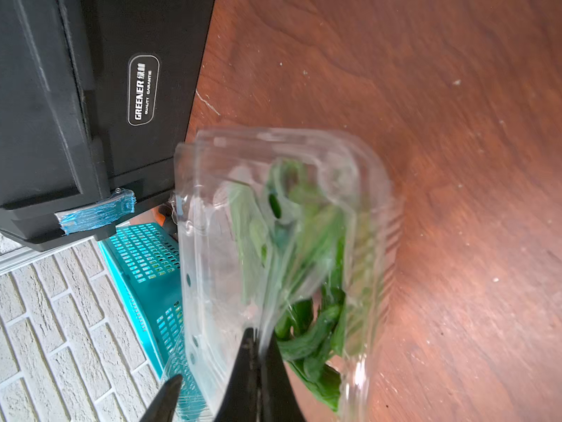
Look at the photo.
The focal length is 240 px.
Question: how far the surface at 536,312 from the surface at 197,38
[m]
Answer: 0.24 m

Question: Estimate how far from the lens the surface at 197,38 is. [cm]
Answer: 17 cm

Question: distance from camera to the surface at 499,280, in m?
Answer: 0.11 m

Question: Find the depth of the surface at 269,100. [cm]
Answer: 16 cm

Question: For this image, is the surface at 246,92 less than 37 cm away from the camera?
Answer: yes

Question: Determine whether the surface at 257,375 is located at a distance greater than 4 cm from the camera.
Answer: yes

